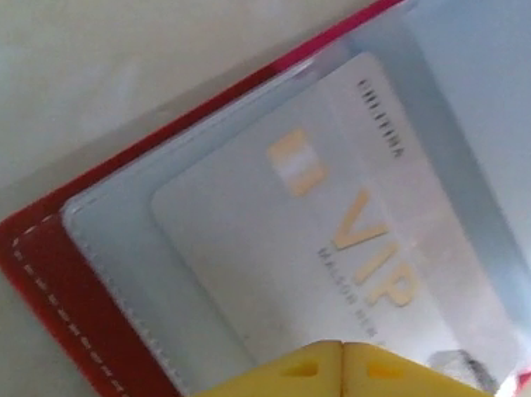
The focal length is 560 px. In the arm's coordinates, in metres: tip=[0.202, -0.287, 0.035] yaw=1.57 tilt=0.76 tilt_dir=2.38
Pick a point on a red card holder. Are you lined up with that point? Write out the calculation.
Red card holder: pixel (96, 316)
Going straight down, the gripper lands at: (283, 344)
Gap right in the picture ≈ -0.036 m
Gap up in the picture ≈ 0.010 m
Picture right, in the arm's axes = (cos(yaw), sin(yaw)) = (cos(1.57), sin(1.57)) = (0.001, 1.000)
Picture up, in the arm's axes = (-sin(yaw), cos(yaw)) = (-1.000, 0.001)
Move = gap right × picture right + gap up × picture up = -0.036 × (0.001, 1.000) + 0.010 × (-1.000, 0.001) = (-0.010, -0.036) m
Target = tip + move = (0.202, -0.287) + (-0.010, -0.036) = (0.192, -0.323) m
Distance to move = √((-0.010)² + (-0.036)²) = 0.037 m
Lined up (within 0.02 m)? 0.037 ≥ 0.02, so no
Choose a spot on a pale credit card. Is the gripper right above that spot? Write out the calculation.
Pale credit card: pixel (316, 229)
Going straight down, the gripper lands at: (283, 344)
Gap right in the picture ≈ 0.001 m
Gap up in the picture ≈ 0.024 m
Picture right, in the arm's axes = (cos(yaw), sin(yaw)) = (cos(1.57), sin(1.57)) = (0.001, 1.000)
Picture up, in the arm's axes = (-sin(yaw), cos(yaw)) = (-1.000, 0.001)
Move = gap right × picture right + gap up × picture up = 0.001 × (0.001, 1.000) + 0.024 × (-1.000, 0.001) = (-0.024, 0.001) m
Target = tip + move = (0.202, -0.287) + (-0.024, 0.001) = (0.178, -0.286) m
Distance to move = √((-0.024)² + 0.001²) = 0.024 m
Lined up (within 0.02 m)? 0.024 ≥ 0.02, so no
